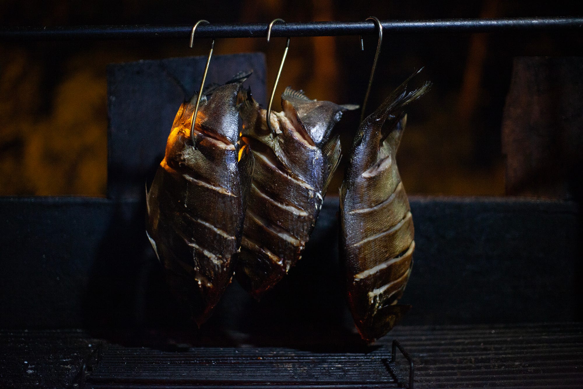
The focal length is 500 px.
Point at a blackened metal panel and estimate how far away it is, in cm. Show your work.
Pixel: (158, 108)
Edges: (107, 163), (260, 52)
Span in the image = √((260 - 107)² + (163 - 52)²) = 189 px
True span ≈ 27.0 cm
Distance = focal length × true span / span in the image = 500 × 27.0 / 189 = 71.4 cm
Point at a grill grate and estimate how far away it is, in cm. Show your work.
Pixel: (240, 366)
Edges: (101, 366), (387, 371)
Span in the image = √((387 - 101)² + (371 - 366)²) = 286 px
True span ≈ 34.4 cm
Distance = focal length × true span / span in the image = 500 × 34.4 / 286 = 60.1 cm
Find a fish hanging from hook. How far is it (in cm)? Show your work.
Pixel: (202, 195)
Edges: (197, 324), (204, 20)
Span in the image = √((204 - 197)² + (324 - 20)²) = 304 px
True span ≈ 32.6 cm
Distance = focal length × true span / span in the image = 500 × 32.6 / 304 = 53.6 cm
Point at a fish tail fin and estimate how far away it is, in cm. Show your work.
Pixel: (396, 108)
Edges: (380, 141), (422, 68)
Span in the image = √((422 - 380)² + (141 - 68)²) = 84 px
True span ≈ 9.3 cm
Distance = focal length × true span / span in the image = 500 × 9.3 / 84 = 55.4 cm
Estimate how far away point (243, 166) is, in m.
0.53
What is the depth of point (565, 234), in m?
0.73
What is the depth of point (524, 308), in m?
0.74
